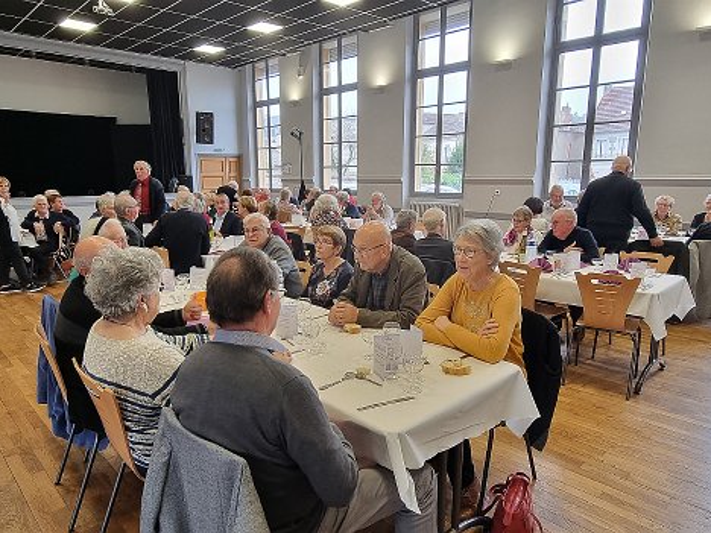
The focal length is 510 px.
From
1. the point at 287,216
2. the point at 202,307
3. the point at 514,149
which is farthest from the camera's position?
the point at 514,149

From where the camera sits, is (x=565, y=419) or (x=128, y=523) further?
(x=565, y=419)

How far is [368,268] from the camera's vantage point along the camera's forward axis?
2.76 metres

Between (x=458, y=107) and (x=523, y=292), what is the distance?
6.66 meters

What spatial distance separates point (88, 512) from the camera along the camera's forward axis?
2.45 meters

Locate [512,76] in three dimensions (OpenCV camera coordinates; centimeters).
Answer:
(262, -316, 856)

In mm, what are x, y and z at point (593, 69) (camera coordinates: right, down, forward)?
(3659, -3041, 7932)

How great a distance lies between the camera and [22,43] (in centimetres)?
1048

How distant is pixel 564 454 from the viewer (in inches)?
113

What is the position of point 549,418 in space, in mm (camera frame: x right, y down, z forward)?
(912, 716, 2424)

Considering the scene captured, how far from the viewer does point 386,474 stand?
1.68 m

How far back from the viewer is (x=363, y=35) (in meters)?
10.6

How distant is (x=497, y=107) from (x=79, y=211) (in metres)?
9.54

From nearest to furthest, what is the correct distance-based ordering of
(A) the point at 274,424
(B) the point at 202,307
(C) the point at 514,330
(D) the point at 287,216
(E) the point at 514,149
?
(A) the point at 274,424 < (C) the point at 514,330 < (B) the point at 202,307 < (D) the point at 287,216 < (E) the point at 514,149

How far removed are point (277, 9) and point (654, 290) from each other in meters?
7.65

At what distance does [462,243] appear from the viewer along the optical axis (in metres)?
2.41

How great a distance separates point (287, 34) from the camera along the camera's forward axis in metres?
10.3

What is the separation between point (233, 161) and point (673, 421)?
1299 centimetres

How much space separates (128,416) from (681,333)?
507 cm

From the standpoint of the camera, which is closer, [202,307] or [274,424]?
[274,424]

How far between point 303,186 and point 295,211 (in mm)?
3621

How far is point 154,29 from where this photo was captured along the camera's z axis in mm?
9918

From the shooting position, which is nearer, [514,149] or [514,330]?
[514,330]
